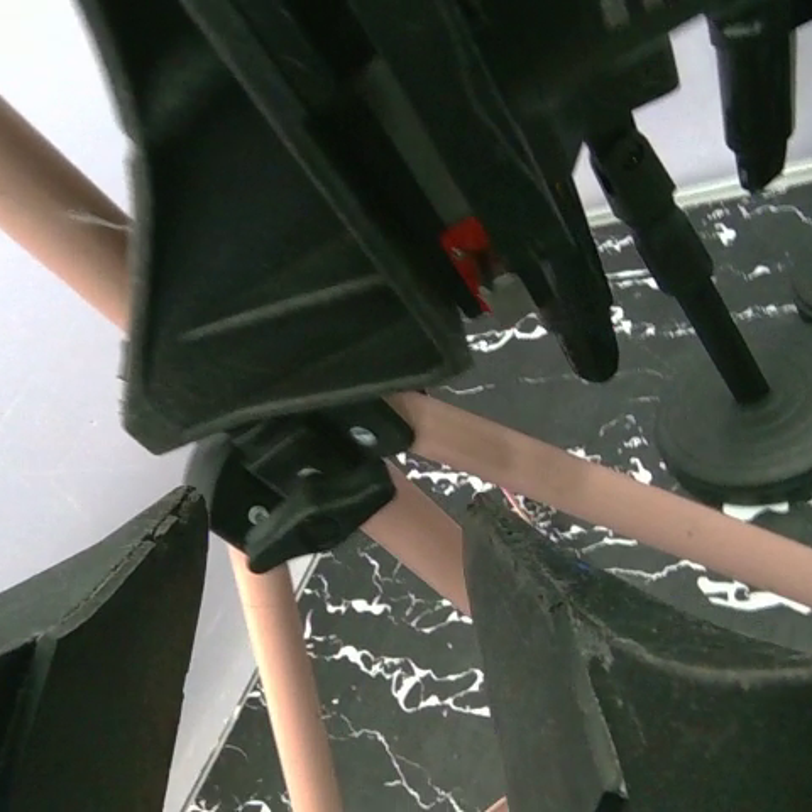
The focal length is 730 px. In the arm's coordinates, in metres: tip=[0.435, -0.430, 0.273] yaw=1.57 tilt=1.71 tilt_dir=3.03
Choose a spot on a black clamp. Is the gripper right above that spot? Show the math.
Black clamp: pixel (291, 477)
Where the gripper would land: (344, 509)
Error right in the image ≈ -0.009 m
Error up in the image ≈ 0.009 m
Image right, in the arm's axes = (cos(yaw), sin(yaw)) = (cos(1.57), sin(1.57)) = (0.001, 1.000)
Image up, in the arm's axes = (-sin(yaw), cos(yaw)) = (-1.000, 0.001)
Move = error right × image right + error up × image up = -0.009 × (0.001, 1.000) + 0.009 × (-1.000, 0.001) = (-0.009, -0.009) m
New position = tip + move = (0.435, -0.430) + (-0.009, -0.009) = (0.426, -0.439) m
Length of the move = √((-0.009)² + (-0.009)²) = 0.013 m
Lined up (within 0.02 m)? 0.013 < 0.02, so yes
